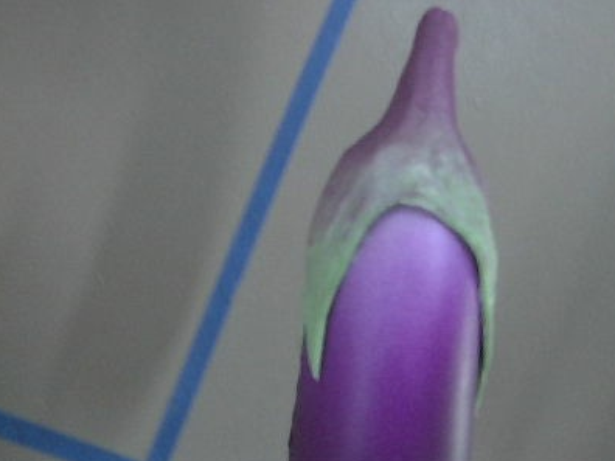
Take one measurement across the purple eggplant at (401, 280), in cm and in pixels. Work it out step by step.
Real size: about 3.4 cm
Opposite edges: (309, 271), (493, 289)
Apparent size = sqrt((493 - 309)^2 + (289 - 271)^2) = 185 px
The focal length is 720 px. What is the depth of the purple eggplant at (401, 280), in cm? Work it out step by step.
Depth = focal length * real size / apparent size = 720 * 3.4 / 185 = 13.2 cm
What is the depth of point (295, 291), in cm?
33.1
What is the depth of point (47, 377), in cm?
30.6
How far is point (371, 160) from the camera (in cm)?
13.5
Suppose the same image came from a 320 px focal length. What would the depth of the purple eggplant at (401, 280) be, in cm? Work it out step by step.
Depth = focal length * real size / apparent size = 320 * 3.4 / 185 = 5.9 cm
